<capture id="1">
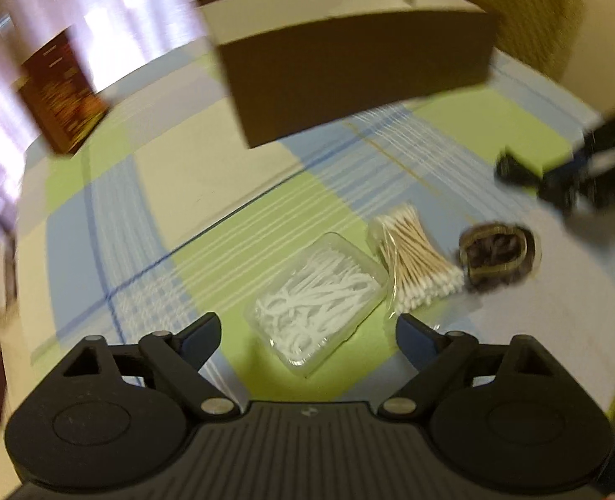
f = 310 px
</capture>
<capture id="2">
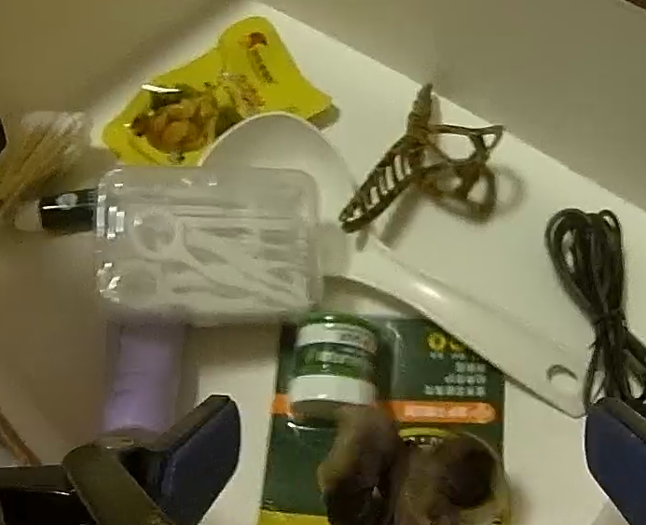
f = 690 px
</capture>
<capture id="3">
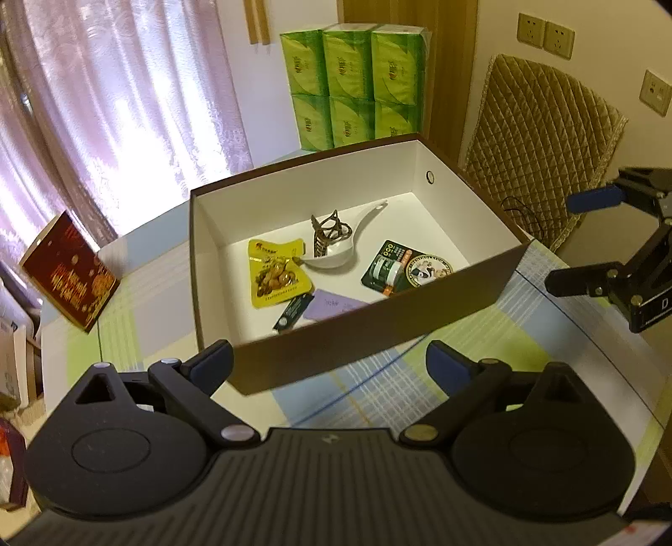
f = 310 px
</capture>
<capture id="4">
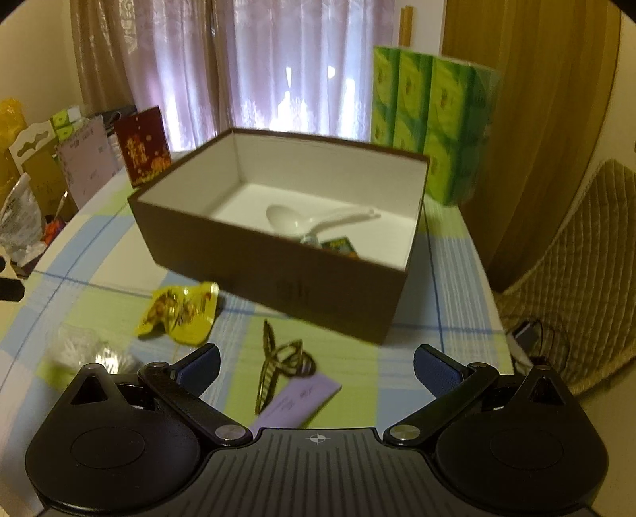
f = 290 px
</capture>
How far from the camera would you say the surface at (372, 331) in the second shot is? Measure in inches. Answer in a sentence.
In camera coordinates, the surface at (372, 331) in the second shot has a depth of 10.4 in.
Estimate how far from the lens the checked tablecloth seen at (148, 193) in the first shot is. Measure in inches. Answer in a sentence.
Along the camera's viewing axis, the checked tablecloth seen at (148, 193) in the first shot is 11.5 in out.
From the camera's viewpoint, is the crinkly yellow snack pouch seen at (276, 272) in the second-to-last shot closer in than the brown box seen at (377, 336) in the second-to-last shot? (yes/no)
no
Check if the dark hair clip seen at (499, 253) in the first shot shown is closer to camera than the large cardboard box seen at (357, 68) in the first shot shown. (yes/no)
yes
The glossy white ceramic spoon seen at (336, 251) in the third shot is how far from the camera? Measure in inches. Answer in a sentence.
The distance between the lens and the glossy white ceramic spoon seen at (336, 251) in the third shot is 16.8 in.
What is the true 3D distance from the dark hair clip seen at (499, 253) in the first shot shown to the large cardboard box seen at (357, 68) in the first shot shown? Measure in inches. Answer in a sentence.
The segment joining the dark hair clip seen at (499, 253) in the first shot shown and the large cardboard box seen at (357, 68) in the first shot shown has a length of 8.5 in.
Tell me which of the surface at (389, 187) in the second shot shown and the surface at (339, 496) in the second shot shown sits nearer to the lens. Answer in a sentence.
The surface at (389, 187) in the second shot shown and the surface at (339, 496) in the second shot shown differ in depth, and the closer of them is the surface at (339, 496) in the second shot shown.
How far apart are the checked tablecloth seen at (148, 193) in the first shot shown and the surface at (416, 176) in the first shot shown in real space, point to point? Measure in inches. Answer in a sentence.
The estimated distance from the surface at (416, 176) in the first shot shown to the checked tablecloth seen at (148, 193) in the first shot shown is 10.6 in.
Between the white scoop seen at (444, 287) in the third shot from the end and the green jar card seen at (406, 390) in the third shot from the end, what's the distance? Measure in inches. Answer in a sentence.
In the real scene, the white scoop seen at (444, 287) in the third shot from the end and the green jar card seen at (406, 390) in the third shot from the end are separated by 1.7 in, point to point.
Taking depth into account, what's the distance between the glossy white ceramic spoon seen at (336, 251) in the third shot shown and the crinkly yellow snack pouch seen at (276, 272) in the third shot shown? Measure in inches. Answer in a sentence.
The straight-line distance between the glossy white ceramic spoon seen at (336, 251) in the third shot shown and the crinkly yellow snack pouch seen at (276, 272) in the third shot shown is 3.4 in.
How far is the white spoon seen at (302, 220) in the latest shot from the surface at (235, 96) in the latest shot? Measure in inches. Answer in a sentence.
distance from the white spoon seen at (302, 220) in the latest shot to the surface at (235, 96) in the latest shot is roughly 48.4 in
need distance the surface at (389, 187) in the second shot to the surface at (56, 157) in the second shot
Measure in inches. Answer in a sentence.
As the crow flies, the surface at (389, 187) in the second shot to the surface at (56, 157) in the second shot is 6.5 in.
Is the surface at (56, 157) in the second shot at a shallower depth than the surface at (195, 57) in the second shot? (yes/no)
yes
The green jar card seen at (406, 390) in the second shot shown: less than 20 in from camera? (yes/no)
yes
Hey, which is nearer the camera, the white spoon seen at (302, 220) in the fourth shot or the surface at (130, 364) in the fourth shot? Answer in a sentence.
Measured from the camera, the closer of the white spoon seen at (302, 220) in the fourth shot and the surface at (130, 364) in the fourth shot is the surface at (130, 364) in the fourth shot.
